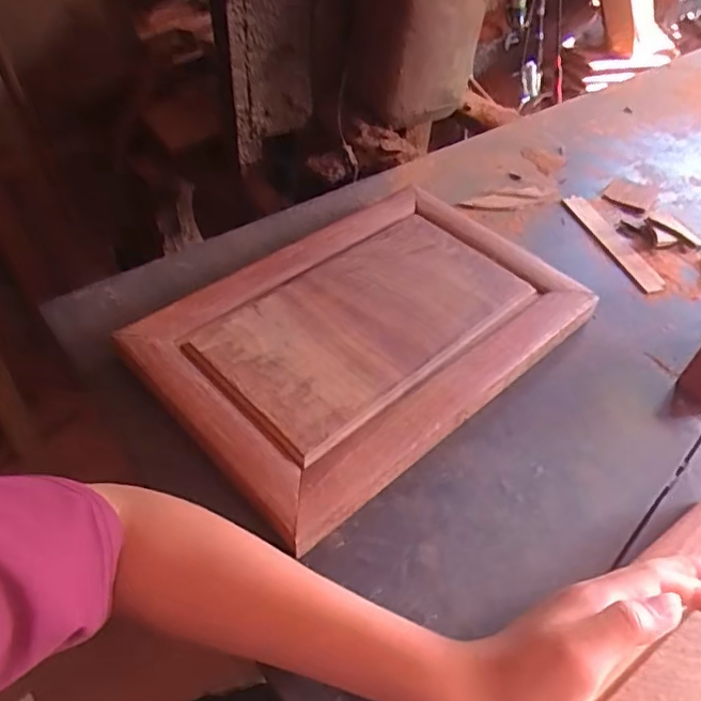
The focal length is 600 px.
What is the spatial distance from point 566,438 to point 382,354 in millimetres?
167

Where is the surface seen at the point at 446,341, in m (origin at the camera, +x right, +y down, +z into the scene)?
(0.082, -0.008, 0.514)

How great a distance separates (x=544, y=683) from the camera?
0.906ft

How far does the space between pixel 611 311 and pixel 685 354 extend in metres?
0.078

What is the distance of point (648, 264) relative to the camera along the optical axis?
25.68 inches

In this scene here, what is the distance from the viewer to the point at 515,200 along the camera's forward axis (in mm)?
714

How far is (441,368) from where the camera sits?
496 millimetres

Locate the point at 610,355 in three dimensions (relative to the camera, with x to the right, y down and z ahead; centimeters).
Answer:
(24.3, 0.4, 56.3)

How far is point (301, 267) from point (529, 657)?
38.4 cm

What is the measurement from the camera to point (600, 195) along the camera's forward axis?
73.5cm

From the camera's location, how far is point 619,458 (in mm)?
485

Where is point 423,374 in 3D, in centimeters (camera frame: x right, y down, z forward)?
(6.0, 2.0, 48.9)

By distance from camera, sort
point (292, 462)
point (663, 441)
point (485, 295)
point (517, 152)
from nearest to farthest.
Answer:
point (292, 462) → point (663, 441) → point (485, 295) → point (517, 152)

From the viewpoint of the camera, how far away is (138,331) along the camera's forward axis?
1.661 feet

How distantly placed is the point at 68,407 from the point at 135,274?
1.095 metres

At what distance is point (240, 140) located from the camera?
89.5cm

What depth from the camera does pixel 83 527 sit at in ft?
1.071

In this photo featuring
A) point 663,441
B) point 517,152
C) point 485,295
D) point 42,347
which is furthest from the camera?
point 42,347

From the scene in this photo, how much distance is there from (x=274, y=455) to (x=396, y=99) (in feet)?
2.085

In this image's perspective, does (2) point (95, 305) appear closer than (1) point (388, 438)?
No

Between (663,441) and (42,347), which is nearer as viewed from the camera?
(663,441)

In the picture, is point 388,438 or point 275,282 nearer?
point 388,438

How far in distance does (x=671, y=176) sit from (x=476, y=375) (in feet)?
1.632
